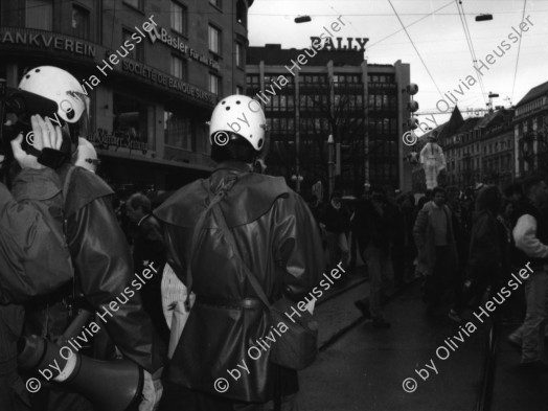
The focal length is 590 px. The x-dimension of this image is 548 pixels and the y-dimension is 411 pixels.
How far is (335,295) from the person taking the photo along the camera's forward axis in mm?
10401

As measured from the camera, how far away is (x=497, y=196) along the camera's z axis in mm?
7706

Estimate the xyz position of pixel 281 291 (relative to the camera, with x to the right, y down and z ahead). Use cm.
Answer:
(4, 41, 278)

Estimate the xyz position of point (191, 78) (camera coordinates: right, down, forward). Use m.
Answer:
(-4.16, -6.41, 29.79)

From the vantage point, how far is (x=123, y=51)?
23640mm

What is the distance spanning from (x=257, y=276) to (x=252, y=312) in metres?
0.16

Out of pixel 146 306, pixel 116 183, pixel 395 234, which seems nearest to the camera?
pixel 146 306

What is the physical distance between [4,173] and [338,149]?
12.5 m

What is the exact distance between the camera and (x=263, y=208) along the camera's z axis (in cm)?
267

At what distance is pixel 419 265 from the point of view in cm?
1019

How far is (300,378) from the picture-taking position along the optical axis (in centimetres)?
545

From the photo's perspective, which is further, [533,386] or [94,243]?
[533,386]

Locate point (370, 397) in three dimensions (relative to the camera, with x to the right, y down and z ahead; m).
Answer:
(0.81, 1.60, 4.88)

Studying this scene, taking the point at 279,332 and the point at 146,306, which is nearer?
the point at 279,332

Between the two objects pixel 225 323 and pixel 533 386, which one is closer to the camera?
pixel 225 323

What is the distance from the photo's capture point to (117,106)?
81.9 feet

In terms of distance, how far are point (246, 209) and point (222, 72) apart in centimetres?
3163

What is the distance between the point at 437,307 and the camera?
914 cm

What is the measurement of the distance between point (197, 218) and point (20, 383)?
3.63 ft

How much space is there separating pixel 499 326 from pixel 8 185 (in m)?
6.84

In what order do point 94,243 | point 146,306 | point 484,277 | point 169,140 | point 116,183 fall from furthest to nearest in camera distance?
point 169,140 → point 116,183 → point 484,277 → point 146,306 → point 94,243

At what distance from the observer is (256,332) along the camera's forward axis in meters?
2.65

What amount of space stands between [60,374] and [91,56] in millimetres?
21161
